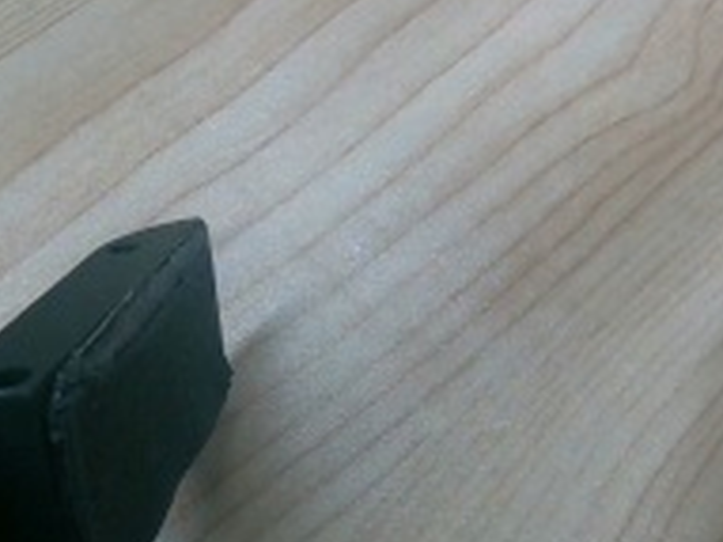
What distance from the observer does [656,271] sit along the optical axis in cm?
10.6

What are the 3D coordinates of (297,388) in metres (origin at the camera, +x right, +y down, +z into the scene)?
(-0.008, 0.015, 0.106)

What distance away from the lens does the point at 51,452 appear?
0.213 feet

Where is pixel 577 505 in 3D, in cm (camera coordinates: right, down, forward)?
(2.6, 2.8, 9.5)

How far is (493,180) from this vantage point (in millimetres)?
115

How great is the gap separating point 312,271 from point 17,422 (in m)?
0.05

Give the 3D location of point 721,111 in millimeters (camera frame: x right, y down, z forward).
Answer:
(53, -24, 116)

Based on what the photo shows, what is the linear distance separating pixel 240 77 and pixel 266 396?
0.165 ft

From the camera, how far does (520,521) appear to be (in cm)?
9.5

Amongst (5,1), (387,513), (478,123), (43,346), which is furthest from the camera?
(5,1)

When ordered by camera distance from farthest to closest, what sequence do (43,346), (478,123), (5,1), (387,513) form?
(5,1) → (478,123) → (387,513) → (43,346)

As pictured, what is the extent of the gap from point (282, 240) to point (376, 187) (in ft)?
0.05

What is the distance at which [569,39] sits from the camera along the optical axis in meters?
0.12

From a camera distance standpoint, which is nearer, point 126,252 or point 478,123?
point 126,252

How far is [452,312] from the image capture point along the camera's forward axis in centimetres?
10.8

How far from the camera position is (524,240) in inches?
4.36

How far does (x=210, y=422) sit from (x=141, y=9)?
70 millimetres

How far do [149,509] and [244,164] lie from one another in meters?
0.06

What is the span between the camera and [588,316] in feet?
0.34

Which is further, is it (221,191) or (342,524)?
(221,191)

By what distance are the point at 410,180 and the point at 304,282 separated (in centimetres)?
2.1

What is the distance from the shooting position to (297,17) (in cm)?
13.2

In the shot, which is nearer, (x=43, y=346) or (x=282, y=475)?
(x=43, y=346)
